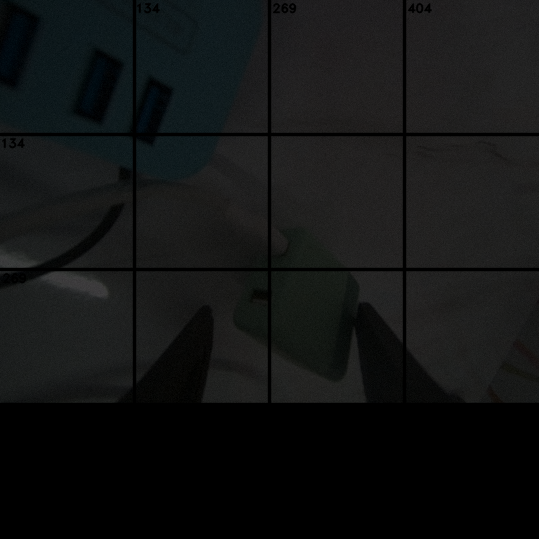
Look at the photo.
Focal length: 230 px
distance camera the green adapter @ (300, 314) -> Looks like 7.9 centimeters.
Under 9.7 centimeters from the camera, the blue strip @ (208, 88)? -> yep
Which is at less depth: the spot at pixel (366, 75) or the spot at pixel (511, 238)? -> I'd say the spot at pixel (366, 75).
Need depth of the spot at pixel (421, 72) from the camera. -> Depth: 11.9 centimeters.
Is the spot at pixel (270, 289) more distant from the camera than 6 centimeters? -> yep
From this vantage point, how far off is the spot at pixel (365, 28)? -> Somewhere near 9.9 centimeters.
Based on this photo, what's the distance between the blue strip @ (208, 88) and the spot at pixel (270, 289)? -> Roughly 6.2 centimeters.
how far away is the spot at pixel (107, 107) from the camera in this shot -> Roughly 4.8 centimeters.
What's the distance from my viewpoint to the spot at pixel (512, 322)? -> The camera is 28.5 centimeters from the spot at pixel (512, 322).
